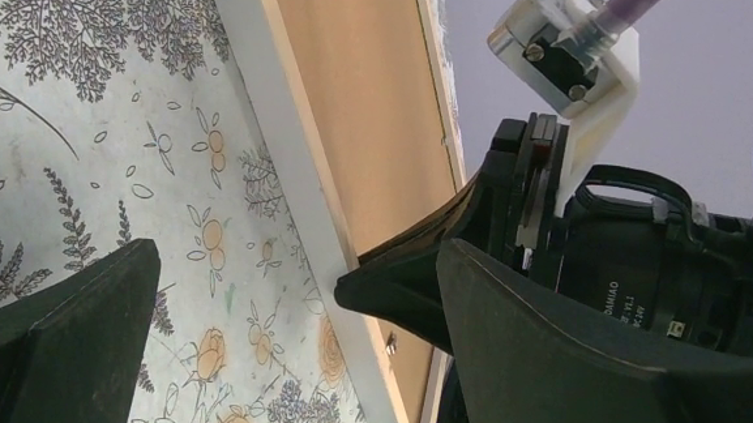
fingertip-to-floral cloth near (3, 119) lateral offset ... Left: 7.3 centimetres.
fingertip approach distance the floral cloth near (3, 119) ... 1.7 centimetres.
